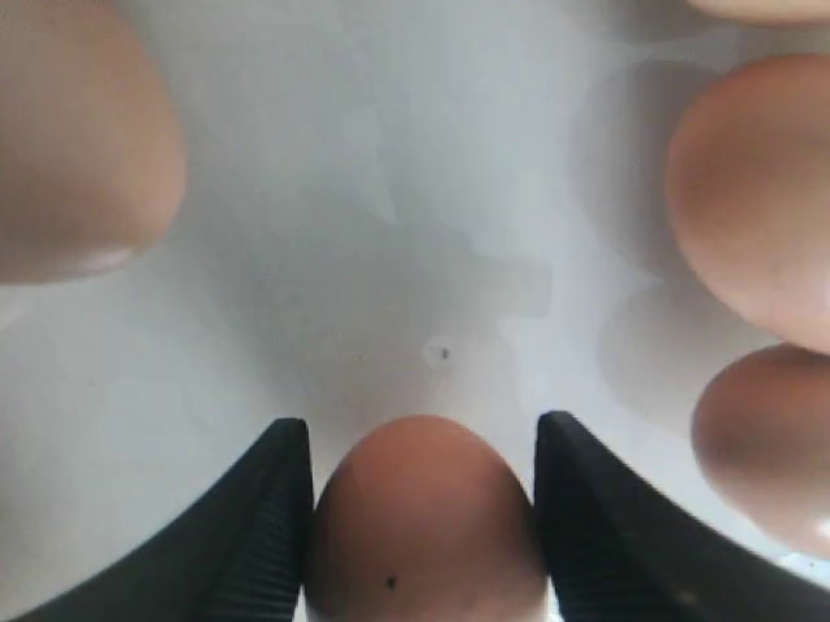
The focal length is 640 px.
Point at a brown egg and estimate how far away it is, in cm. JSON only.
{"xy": [424, 537], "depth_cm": 9.4}
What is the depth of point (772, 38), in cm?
12.6
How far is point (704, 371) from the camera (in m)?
0.150
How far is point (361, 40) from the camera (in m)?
0.111
